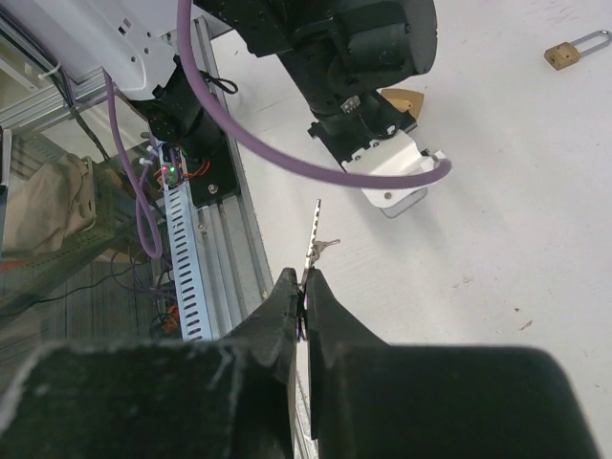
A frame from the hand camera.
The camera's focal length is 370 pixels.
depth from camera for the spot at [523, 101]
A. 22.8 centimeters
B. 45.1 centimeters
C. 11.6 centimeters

B

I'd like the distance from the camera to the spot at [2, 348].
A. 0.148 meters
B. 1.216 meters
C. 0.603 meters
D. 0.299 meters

C

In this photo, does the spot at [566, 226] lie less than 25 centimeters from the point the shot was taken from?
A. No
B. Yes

A

